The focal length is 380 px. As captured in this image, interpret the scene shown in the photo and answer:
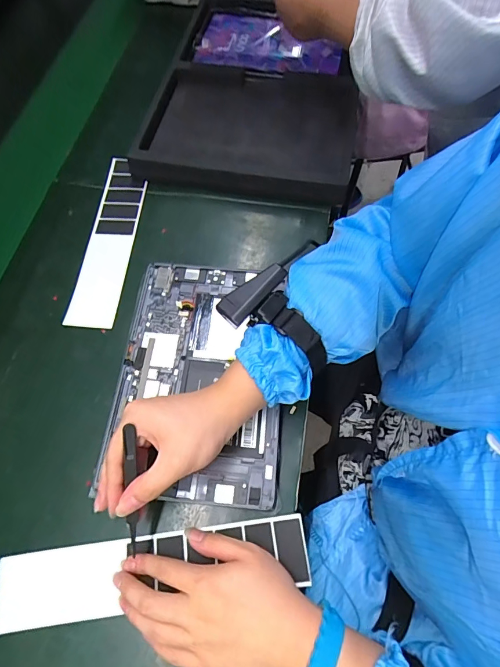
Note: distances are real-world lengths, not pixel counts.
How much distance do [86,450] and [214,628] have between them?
0.198 meters

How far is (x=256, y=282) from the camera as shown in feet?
1.142

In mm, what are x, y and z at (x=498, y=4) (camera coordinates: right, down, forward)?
(183, -242, 279)

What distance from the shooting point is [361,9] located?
0.358 m

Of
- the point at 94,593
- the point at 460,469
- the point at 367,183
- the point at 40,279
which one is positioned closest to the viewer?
the point at 460,469

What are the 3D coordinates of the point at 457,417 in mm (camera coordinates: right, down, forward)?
(142, 57, 260)

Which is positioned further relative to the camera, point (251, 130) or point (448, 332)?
point (251, 130)

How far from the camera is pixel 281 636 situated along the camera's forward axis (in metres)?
0.280

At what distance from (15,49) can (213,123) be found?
1.157 m

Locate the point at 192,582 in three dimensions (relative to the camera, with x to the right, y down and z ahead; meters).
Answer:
(-0.046, 0.198, 0.303)

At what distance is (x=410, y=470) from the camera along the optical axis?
1.010 feet

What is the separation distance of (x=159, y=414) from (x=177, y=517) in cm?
12.1

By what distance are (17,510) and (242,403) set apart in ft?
0.791

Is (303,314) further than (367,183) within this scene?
No

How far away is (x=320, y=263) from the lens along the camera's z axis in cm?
35.5

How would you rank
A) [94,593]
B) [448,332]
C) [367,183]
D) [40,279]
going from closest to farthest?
1. [448,332]
2. [94,593]
3. [40,279]
4. [367,183]

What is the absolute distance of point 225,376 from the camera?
1.099 feet

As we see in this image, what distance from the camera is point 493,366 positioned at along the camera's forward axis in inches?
9.12

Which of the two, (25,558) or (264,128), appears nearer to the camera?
(25,558)

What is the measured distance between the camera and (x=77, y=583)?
0.331m

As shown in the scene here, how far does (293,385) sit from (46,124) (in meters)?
0.569

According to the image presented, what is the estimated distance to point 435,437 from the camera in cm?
31.3

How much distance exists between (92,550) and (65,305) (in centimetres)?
26.5
